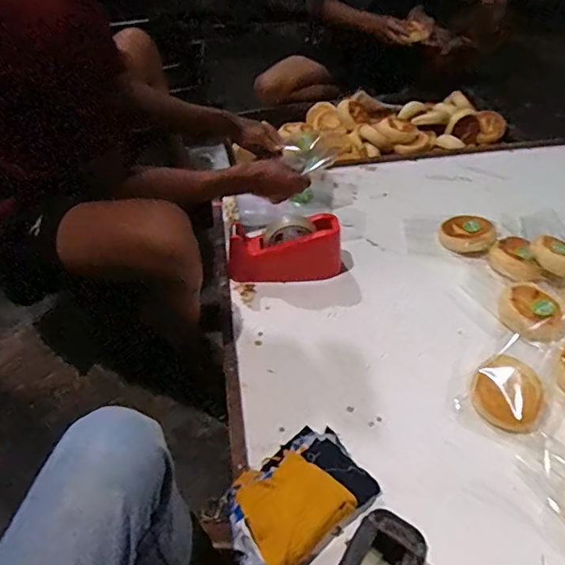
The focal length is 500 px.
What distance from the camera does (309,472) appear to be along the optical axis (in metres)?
0.64

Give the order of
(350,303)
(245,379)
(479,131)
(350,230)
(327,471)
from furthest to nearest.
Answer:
(479,131) → (350,230) → (350,303) → (245,379) → (327,471)

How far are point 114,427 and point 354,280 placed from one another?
1.779 feet

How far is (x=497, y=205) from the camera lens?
0.99 metres

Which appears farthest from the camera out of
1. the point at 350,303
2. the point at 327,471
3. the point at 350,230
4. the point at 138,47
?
the point at 138,47

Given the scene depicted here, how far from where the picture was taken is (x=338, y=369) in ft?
2.56

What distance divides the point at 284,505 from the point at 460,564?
0.702 ft

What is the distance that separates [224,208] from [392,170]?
0.40 metres

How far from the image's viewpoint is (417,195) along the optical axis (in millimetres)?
1043

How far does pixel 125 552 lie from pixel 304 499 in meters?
0.24

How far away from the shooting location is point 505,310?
81.0 centimetres

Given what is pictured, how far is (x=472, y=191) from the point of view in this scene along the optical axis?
3.390 ft

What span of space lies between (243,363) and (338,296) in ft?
0.70

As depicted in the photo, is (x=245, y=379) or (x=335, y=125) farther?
(x=335, y=125)

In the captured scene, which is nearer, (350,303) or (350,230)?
(350,303)

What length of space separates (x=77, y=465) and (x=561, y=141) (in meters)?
1.27

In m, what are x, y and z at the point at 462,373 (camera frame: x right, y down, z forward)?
(0.269, 0.134, 0.759)

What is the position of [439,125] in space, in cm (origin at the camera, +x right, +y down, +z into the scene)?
(42.1, -42.2, 132.1)

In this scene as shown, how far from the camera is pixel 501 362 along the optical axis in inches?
29.09

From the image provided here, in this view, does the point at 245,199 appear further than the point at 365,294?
Yes

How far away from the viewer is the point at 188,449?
96.5cm

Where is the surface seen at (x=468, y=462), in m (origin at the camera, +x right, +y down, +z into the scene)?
(0.246, 0.237, 0.679)

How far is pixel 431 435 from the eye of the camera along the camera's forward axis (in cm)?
70.5
